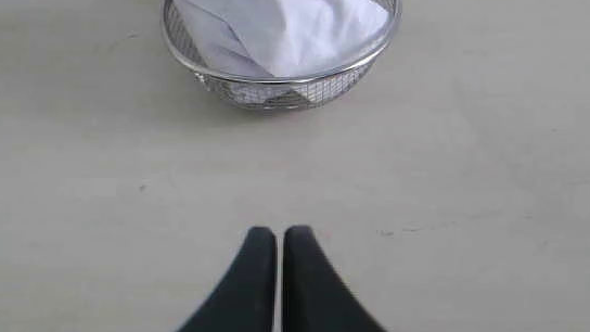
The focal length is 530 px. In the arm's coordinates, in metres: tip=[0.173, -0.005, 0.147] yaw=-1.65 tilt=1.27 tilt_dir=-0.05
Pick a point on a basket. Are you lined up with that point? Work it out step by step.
Basket: at (280, 88)
Where the gripper would land if lowered straight down: below the picture
Offset right in the picture ≈ -0.012 m
Offset up in the picture ≈ 0.244 m
Picture right, in the arm's axes = (cos(yaw), sin(yaw)) = (cos(-1.65), sin(-1.65)) = (-0.079, -0.997)
Picture up, in the arm's axes = (-sin(yaw), cos(yaw)) = (0.997, -0.079)
Move = offset right × picture right + offset up × picture up = -0.012 × (-0.079, -0.997) + 0.244 × (0.997, -0.079) = (0.244, -0.007) m
Target = tip + move = (0.173, -0.005) + (0.244, -0.007) = (0.417, -0.012) m
Distance to move = √(0.244² + (-0.007)²) = 0.244 m
Lined up (within 0.02 m)? 0.244 ≥ 0.02, so no
